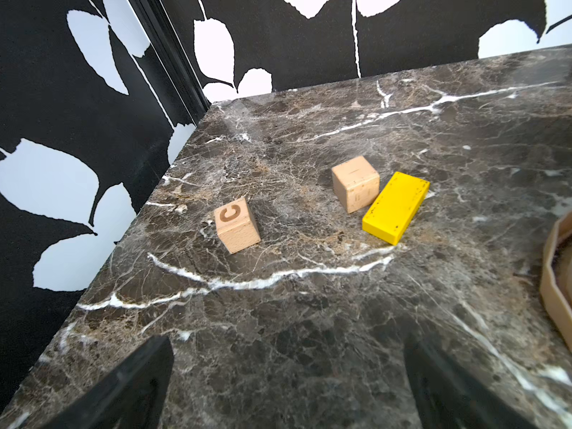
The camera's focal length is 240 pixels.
What's the grasp width for the wooden block at <236, 225>? (in centimetres) Round it.
Around 3 centimeters, I'd say.
What is the distance between the camera and the wooden block at <236, 225>? (in centimetres) Round it.
20 centimeters from the camera.
Measure the wooden block at <236, 225> to the yellow block at <386, 219>, straight line. (in centimetres) Round it.
It comes to 12 centimeters.
Depth to the yellow block at <386, 219>, please. (in centimetres) Round it.
That's 18 centimeters.
